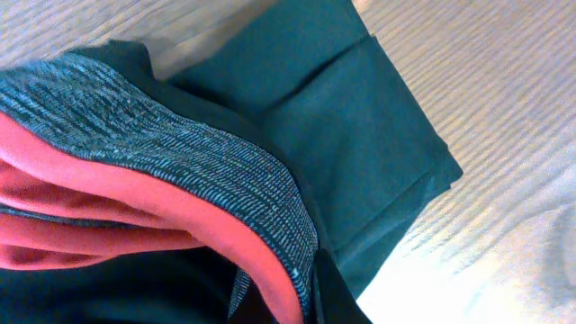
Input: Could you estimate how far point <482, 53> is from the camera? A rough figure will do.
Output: 0.19 m
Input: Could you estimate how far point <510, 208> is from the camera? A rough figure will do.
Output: 0.18 m
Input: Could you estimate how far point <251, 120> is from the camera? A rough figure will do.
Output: 0.17 m
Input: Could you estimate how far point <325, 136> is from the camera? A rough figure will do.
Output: 0.17 m
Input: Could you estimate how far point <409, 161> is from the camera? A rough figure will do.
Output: 0.18 m
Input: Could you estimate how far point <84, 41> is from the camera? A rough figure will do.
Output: 0.17 m
